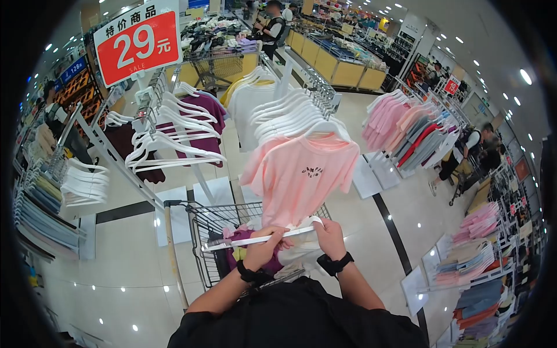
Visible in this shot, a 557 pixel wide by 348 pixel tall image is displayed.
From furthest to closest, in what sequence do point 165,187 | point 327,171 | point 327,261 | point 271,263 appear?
point 165,187, point 271,263, point 327,171, point 327,261

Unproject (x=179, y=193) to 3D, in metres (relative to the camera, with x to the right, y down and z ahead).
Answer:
(-1.049, 0.144, 1.587)

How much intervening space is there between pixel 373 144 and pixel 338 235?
1561mm

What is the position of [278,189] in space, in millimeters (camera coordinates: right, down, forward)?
(-17, 41, 757)

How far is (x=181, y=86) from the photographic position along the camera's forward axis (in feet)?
2.557

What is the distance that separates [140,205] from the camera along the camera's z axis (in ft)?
3.962

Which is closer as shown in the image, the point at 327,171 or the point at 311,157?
the point at 311,157

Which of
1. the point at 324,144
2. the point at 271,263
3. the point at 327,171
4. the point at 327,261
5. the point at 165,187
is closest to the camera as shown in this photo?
the point at 327,261

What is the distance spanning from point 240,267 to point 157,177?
3.797 feet

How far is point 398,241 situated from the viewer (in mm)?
1769

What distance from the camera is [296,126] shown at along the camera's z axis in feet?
1.850

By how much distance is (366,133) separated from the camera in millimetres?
1729

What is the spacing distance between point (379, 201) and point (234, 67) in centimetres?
267.3

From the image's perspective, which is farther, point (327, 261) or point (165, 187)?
point (165, 187)

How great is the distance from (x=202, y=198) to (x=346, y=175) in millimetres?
1387

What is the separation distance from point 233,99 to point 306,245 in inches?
38.30

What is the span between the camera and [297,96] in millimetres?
603

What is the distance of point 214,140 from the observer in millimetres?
1146

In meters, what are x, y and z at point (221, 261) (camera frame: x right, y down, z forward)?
(-0.310, 0.420, 0.804)

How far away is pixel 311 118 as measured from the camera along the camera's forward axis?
0.552 m

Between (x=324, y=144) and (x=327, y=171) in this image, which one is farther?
(x=327, y=171)

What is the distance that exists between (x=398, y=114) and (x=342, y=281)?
1.543 m

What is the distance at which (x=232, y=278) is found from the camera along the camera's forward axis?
38.6cm
